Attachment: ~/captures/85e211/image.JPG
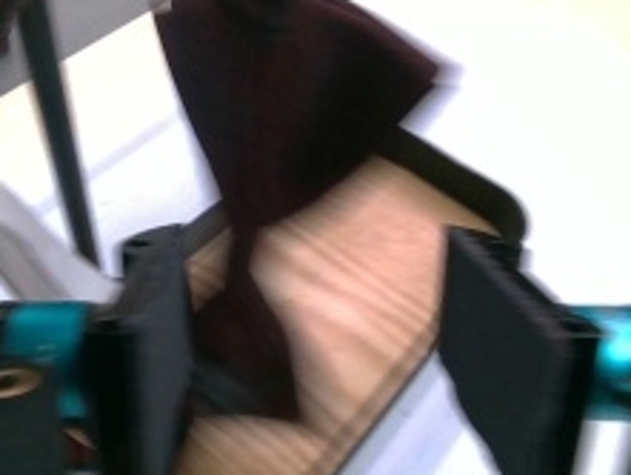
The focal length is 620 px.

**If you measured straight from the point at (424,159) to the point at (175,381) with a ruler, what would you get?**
0.21m

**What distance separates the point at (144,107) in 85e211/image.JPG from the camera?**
0.30m

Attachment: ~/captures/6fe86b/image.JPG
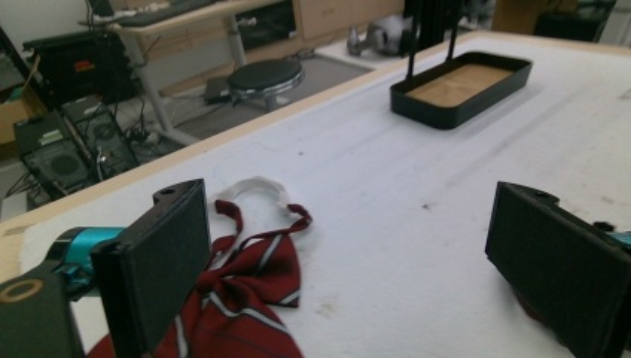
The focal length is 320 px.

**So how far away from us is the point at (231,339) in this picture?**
0.19m

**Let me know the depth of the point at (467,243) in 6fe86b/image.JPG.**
0.25m

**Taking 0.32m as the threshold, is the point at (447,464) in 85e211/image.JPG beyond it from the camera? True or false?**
False

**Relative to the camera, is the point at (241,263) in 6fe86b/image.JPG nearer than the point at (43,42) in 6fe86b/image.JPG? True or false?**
True

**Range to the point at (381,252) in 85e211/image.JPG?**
0.26m

